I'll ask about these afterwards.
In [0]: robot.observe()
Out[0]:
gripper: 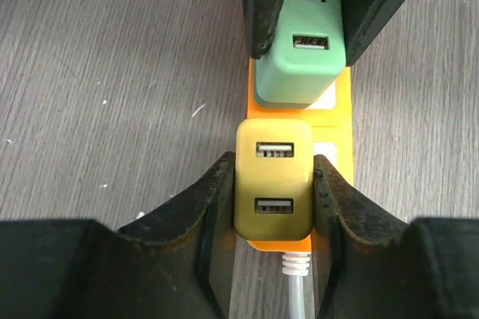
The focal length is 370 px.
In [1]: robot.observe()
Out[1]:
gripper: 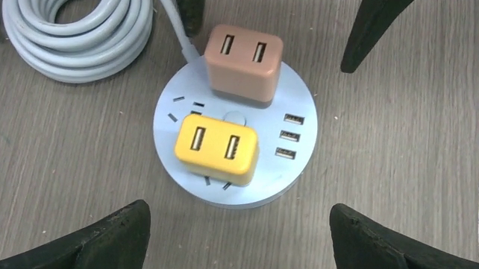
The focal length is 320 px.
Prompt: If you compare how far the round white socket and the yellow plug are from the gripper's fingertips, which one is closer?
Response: yellow plug

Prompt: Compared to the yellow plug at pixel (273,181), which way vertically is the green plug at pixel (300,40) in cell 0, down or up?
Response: up

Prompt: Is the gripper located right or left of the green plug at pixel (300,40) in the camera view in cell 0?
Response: left

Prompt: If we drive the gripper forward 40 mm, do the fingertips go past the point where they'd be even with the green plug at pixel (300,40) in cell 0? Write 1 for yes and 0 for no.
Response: 1

